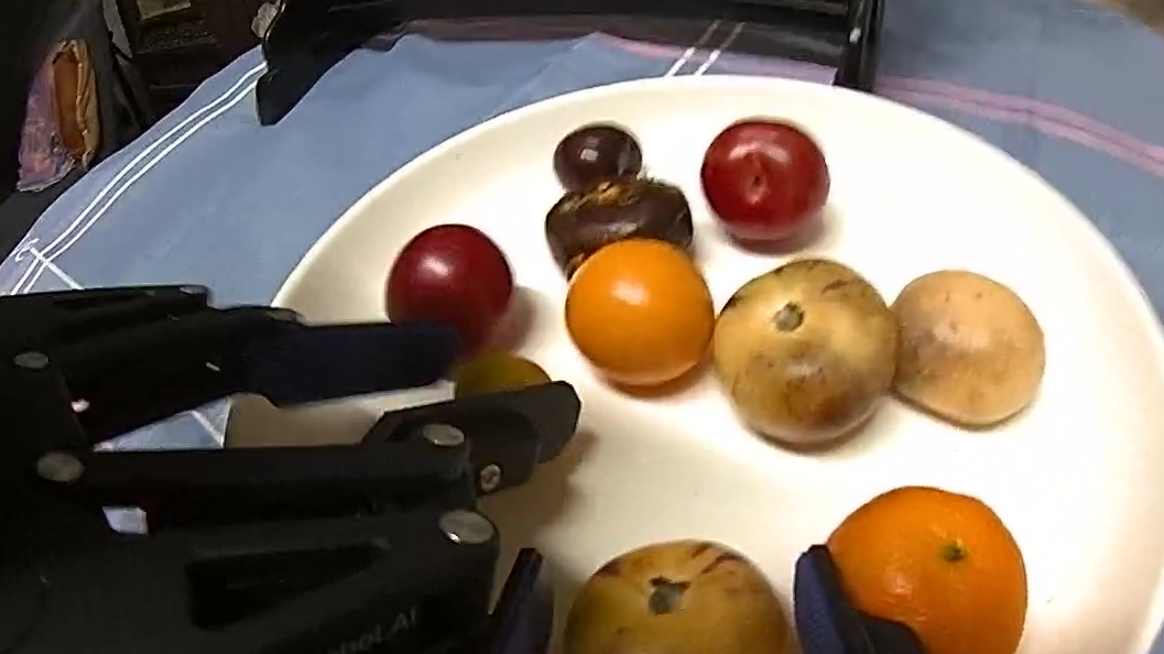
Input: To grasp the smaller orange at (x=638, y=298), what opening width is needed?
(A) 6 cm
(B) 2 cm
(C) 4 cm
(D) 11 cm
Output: C
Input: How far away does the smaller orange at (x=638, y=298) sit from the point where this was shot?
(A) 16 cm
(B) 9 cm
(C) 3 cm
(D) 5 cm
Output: A
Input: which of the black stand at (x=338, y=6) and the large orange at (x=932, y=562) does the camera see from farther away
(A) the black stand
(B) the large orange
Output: A
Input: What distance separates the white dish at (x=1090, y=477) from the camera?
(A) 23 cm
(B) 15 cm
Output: B
